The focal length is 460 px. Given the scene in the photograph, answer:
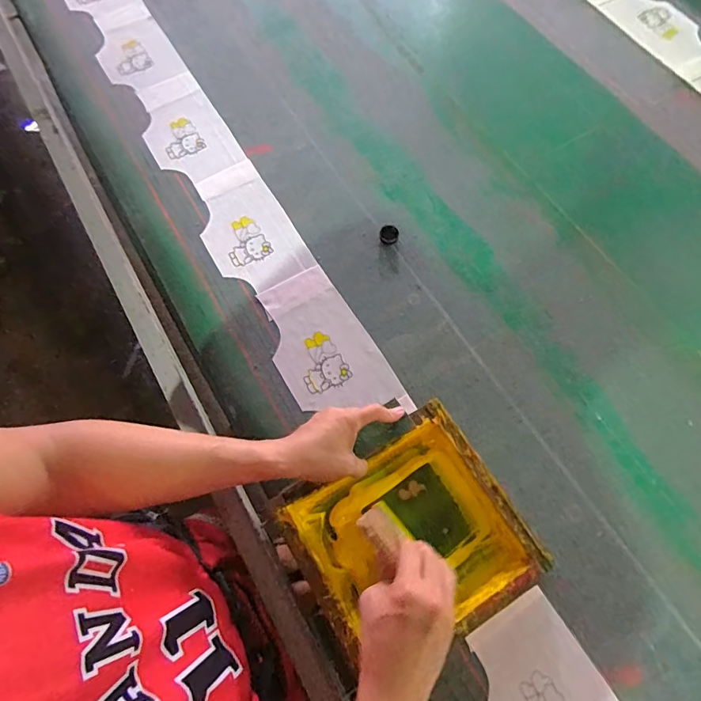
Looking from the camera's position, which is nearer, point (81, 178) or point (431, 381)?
point (431, 381)

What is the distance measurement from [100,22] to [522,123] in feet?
2.79

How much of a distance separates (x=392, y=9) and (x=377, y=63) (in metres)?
0.16

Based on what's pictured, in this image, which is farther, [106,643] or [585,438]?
[585,438]

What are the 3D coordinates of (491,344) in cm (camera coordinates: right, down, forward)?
(20.1, -0.8, 65.0)

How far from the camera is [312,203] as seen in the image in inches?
29.78

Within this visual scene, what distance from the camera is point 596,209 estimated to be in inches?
28.47

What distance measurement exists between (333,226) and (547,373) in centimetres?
39.2

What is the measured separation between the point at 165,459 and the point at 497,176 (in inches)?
25.66

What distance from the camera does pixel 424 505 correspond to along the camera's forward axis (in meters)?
0.57

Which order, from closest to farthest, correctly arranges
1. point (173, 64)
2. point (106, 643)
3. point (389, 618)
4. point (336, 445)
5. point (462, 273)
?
point (106, 643) < point (389, 618) < point (336, 445) < point (462, 273) < point (173, 64)

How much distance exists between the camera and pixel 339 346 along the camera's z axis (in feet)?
2.13

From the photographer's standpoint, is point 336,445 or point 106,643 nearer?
point 106,643

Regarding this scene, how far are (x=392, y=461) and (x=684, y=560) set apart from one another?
1.196 ft

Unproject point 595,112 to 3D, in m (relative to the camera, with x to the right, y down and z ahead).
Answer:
(0.420, -0.408, 0.783)

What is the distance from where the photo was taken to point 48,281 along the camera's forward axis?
1.86 metres

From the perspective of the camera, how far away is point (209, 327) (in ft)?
2.19

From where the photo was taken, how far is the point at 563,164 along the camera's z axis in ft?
2.46

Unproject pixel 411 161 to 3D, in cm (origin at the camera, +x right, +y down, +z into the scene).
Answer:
(10.2, -31.9, 77.3)

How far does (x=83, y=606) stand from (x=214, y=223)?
0.58 meters

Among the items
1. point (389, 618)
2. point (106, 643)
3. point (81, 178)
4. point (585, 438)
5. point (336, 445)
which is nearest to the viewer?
point (106, 643)

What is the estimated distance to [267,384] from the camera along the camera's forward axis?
2.083 ft

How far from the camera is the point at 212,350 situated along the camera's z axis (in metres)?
0.66
